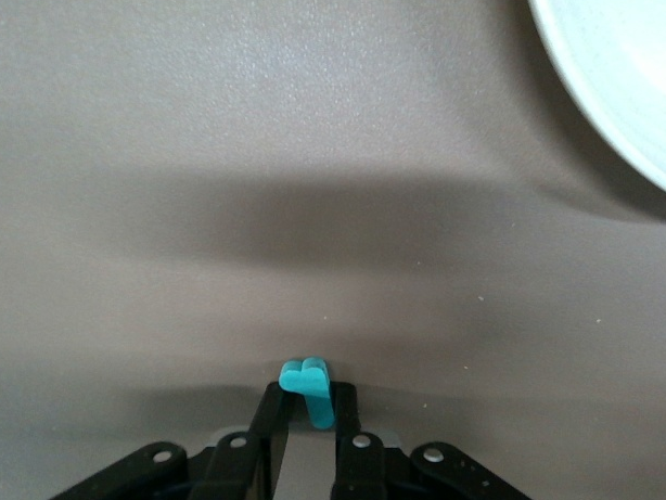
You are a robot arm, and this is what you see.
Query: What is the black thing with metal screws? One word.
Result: Gripper
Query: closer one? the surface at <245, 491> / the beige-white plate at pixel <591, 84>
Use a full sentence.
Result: Measured from the camera, the closer of the surface at <245, 491> and the beige-white plate at pixel <591, 84> is the surface at <245, 491>.
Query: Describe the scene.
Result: A black gripper holds a small teal piece above a plain grey-brown surface. Part of a round, pale dish shows in the top right corner. Soft shadows and a few tiny specks are visible on the surface.
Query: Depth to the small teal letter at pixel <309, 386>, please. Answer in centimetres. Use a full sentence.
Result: The small teal letter at pixel <309, 386> has a depth from the camera of 14.8 cm.
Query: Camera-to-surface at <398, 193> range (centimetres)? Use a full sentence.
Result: The z-distance from the camera to the surface at <398, 193> is 13.9 cm.
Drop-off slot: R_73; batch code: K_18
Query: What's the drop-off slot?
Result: Slot R_73
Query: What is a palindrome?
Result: A palindrome is a word or phrase that reads the same forwards and backwards, such as "level".
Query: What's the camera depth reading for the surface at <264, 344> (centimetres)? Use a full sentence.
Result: Measured from the camera, the surface at <264, 344> is 15.3 cm away.
